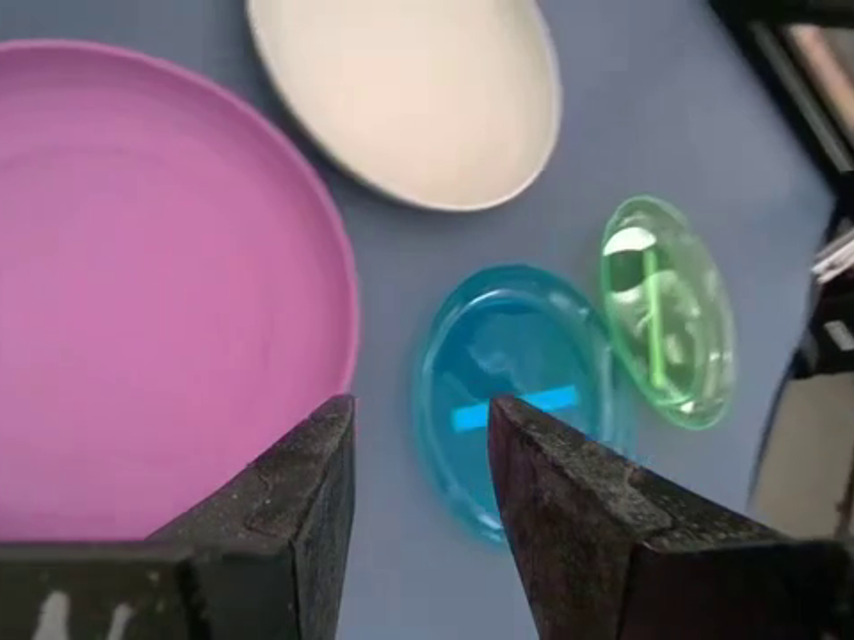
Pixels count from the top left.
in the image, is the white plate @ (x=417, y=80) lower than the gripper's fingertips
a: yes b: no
b: no
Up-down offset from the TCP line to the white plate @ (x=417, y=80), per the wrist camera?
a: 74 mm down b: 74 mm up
b: 74 mm up
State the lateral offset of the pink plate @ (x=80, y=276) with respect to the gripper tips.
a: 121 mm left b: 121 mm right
a: 121 mm left
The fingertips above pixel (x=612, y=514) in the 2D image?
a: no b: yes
b: yes
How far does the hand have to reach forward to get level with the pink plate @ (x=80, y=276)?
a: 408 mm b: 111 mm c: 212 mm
b: 111 mm
